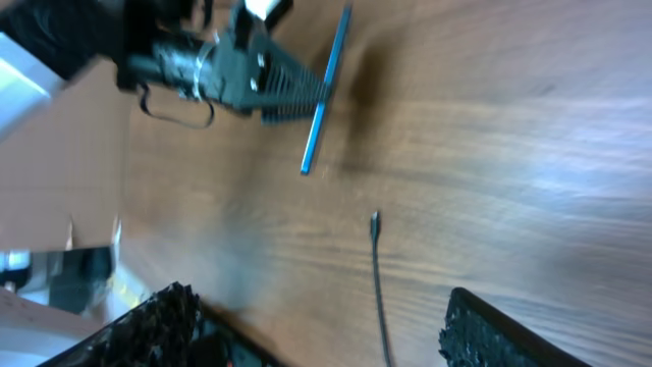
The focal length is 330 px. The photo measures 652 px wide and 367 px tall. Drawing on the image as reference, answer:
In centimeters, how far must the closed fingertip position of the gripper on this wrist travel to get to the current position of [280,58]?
23.3

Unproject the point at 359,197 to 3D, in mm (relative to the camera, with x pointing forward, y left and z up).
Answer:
(395, -43, -18)

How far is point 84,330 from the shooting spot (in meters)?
0.349

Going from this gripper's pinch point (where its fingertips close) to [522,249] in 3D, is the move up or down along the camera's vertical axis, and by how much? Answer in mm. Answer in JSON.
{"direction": "down", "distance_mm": 23}

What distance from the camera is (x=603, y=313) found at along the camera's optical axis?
0.814 ft

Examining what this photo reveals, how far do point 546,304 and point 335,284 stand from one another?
223 mm

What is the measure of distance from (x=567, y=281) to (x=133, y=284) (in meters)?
0.900

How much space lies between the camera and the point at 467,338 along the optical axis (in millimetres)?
83

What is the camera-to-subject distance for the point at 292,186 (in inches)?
18.43

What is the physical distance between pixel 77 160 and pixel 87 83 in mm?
191

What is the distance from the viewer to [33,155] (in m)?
0.741

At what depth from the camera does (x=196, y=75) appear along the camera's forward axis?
0.979 ft

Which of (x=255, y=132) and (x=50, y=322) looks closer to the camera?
(x=50, y=322)

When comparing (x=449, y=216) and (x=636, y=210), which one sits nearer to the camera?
(x=636, y=210)

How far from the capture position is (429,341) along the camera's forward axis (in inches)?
13.16

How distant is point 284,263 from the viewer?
0.475m

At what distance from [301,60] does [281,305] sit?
35.0cm

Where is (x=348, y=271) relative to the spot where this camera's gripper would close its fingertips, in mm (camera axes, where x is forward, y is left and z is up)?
(307, -32, -74)

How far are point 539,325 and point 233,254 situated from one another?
435mm

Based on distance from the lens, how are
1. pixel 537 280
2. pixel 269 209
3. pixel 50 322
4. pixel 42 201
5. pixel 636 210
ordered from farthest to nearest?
pixel 42 201 > pixel 269 209 > pixel 50 322 > pixel 537 280 > pixel 636 210

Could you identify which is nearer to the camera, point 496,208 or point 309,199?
point 496,208

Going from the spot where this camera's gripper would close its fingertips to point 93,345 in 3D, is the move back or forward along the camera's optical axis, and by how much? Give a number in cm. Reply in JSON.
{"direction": "back", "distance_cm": 3.5}

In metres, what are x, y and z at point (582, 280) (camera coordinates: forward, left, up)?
(0.257, -0.204, -0.077)

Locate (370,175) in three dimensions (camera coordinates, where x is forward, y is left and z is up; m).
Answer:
(0.386, -0.055, 0.007)

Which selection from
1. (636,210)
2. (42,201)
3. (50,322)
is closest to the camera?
(636,210)

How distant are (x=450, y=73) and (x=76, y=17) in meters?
0.324

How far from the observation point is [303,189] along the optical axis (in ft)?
1.491
